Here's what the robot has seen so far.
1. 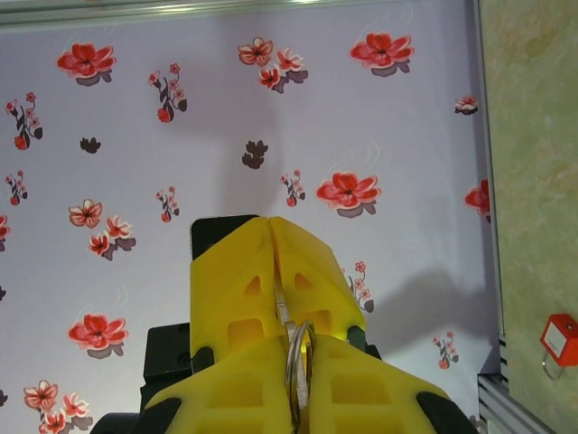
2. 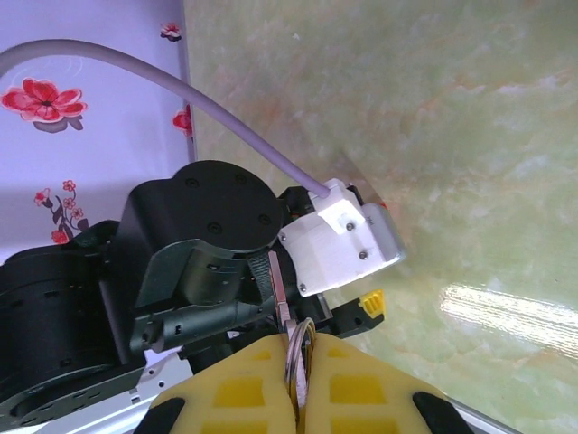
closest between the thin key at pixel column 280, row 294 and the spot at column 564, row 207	thin key at pixel column 280, row 294
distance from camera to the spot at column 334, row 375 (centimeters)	7
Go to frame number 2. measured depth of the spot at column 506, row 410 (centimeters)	27
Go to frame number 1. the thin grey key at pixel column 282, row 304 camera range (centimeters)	9
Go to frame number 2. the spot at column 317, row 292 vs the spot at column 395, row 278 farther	spot at column 395, row 278
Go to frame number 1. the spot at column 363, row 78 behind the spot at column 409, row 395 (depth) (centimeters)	61
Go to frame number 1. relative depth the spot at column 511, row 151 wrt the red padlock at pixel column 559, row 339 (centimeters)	10
